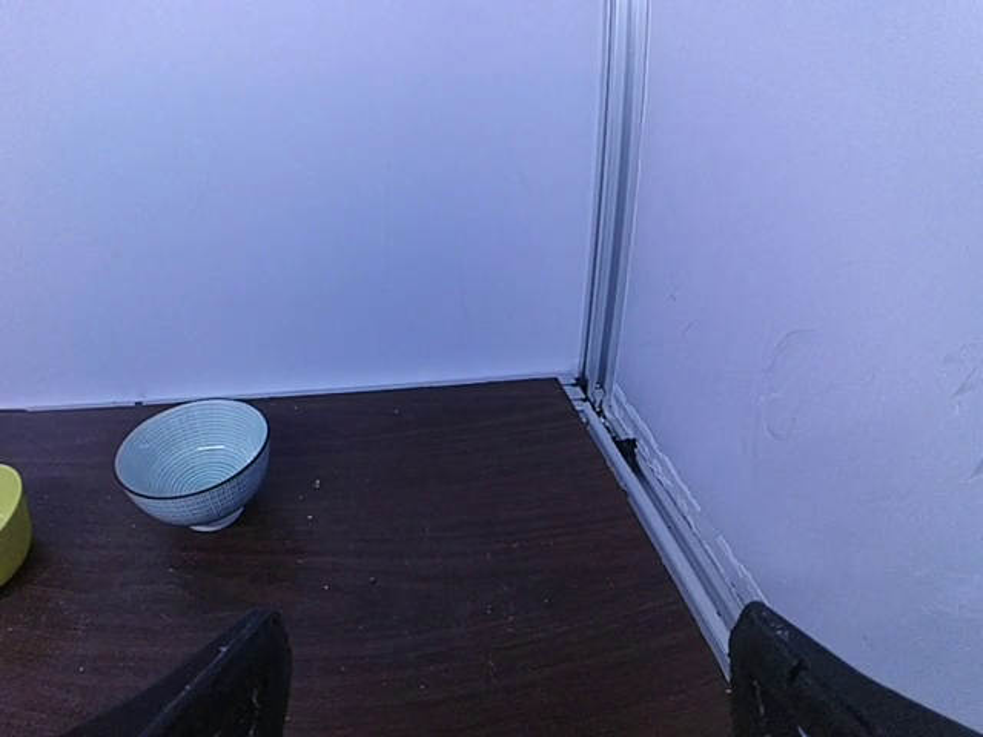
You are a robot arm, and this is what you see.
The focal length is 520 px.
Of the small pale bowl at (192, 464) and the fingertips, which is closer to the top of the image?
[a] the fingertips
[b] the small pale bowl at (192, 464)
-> b
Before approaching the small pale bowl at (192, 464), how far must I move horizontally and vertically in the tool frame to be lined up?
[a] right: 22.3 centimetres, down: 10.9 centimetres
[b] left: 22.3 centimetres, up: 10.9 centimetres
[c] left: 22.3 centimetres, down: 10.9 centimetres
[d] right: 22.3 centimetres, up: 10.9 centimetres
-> c
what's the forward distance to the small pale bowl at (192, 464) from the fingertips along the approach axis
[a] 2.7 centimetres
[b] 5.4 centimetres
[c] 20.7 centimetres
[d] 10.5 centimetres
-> c
